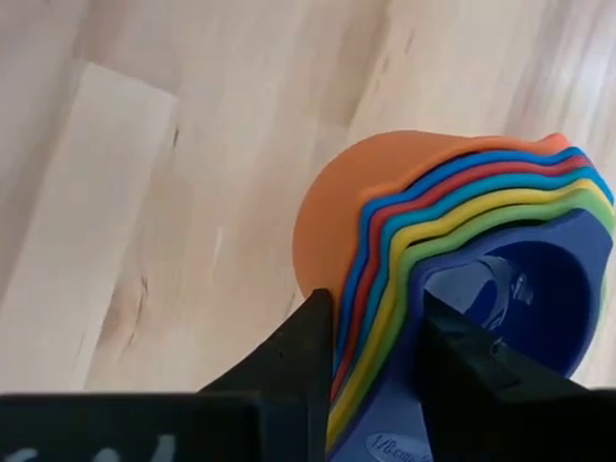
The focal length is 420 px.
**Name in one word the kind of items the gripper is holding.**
Cups

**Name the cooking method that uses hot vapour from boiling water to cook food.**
Steaming

**Tell me how much more distant the point at <69, 352> is than the point at <440, 419>. Give it in inches.**
5.1

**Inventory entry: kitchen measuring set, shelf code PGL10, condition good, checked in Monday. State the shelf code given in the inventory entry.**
The shelf code is PGL10.

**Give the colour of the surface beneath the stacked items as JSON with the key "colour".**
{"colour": "light brown"}

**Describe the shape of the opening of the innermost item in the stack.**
Rounded, like an oval

**distance the point at <440, 419> and the nested measuring cups at <465, 244>
Give it in inches.**
1.4

